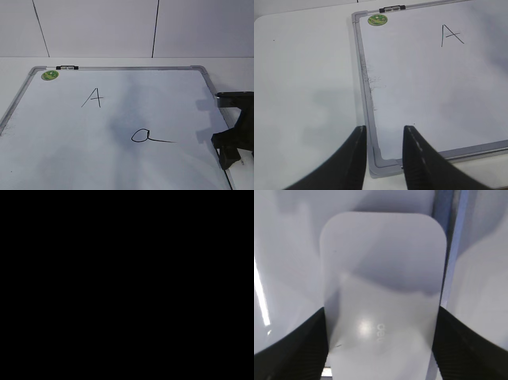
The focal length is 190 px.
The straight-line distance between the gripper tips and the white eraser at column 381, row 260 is 42 mm.
